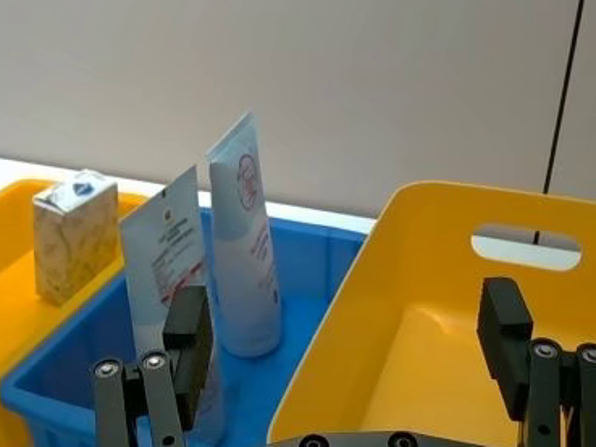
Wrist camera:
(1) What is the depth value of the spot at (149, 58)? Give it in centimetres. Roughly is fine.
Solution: 63 centimetres
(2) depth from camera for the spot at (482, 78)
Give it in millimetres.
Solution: 516 millimetres
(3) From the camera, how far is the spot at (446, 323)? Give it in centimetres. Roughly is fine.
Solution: 48 centimetres
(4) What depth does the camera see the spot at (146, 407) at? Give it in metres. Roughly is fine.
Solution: 0.16 metres
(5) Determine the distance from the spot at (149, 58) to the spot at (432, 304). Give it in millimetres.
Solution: 363 millimetres
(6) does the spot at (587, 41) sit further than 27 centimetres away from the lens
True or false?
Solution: True
